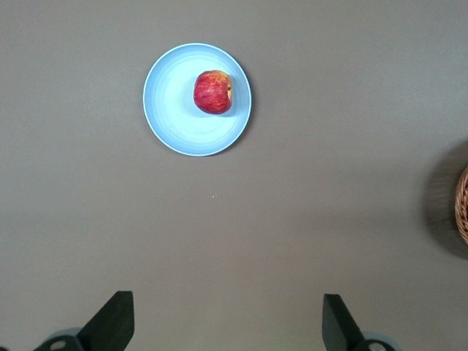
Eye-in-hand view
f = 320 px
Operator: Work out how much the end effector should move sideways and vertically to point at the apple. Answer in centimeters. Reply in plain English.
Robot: Jog 5.0 cm to the left and 19.0 cm up.
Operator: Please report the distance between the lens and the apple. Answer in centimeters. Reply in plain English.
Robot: 53.0 cm.
